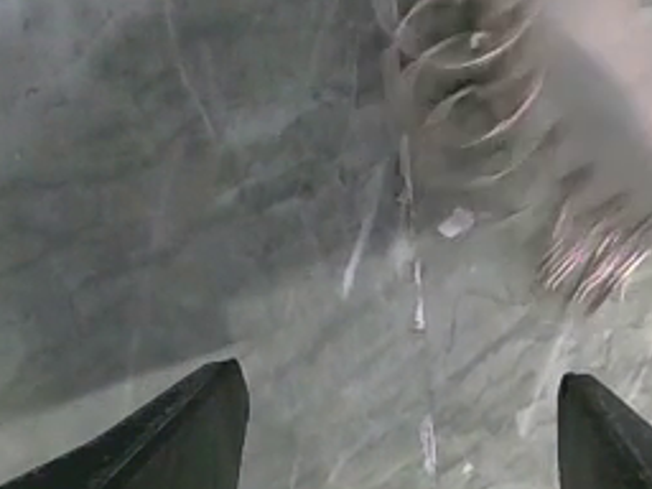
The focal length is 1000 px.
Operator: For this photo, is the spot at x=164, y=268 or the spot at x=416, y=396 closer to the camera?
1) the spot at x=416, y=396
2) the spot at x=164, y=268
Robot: 2
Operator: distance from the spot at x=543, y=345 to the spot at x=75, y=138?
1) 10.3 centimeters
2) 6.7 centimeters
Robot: 1
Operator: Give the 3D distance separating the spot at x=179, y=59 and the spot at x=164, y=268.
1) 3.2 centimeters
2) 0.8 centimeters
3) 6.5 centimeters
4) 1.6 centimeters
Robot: 1
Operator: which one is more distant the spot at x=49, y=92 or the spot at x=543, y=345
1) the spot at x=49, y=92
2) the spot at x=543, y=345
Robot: 2
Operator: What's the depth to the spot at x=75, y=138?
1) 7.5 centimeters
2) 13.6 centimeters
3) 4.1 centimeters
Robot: 2
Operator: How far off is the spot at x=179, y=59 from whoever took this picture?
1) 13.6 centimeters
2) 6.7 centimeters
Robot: 1
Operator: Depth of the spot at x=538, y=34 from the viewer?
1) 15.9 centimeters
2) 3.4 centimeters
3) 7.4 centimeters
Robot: 1
